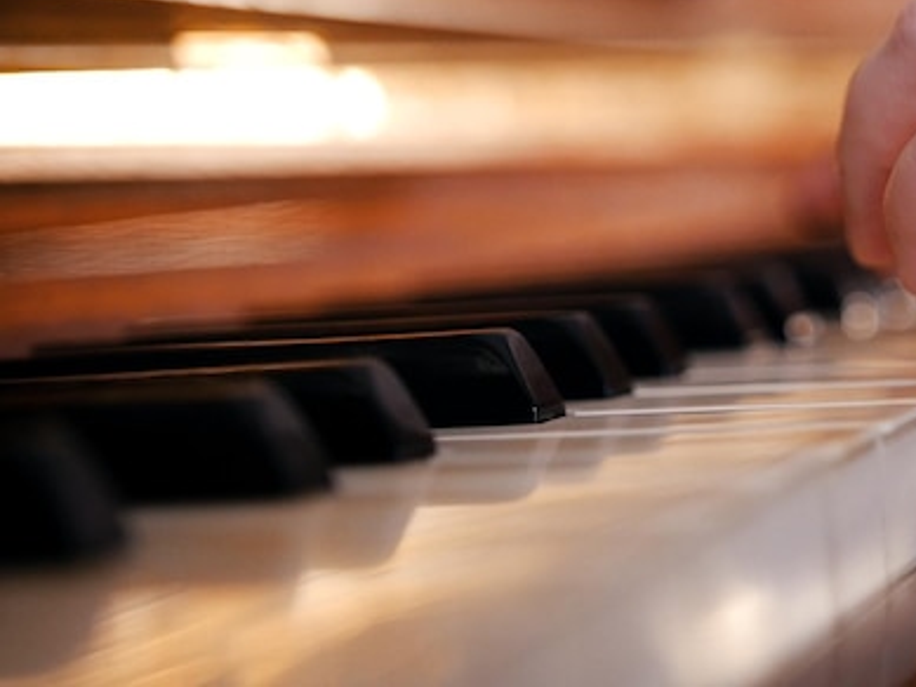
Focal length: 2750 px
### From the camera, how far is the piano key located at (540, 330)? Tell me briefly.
The distance from the camera to the piano key located at (540, 330) is 15.9 inches.

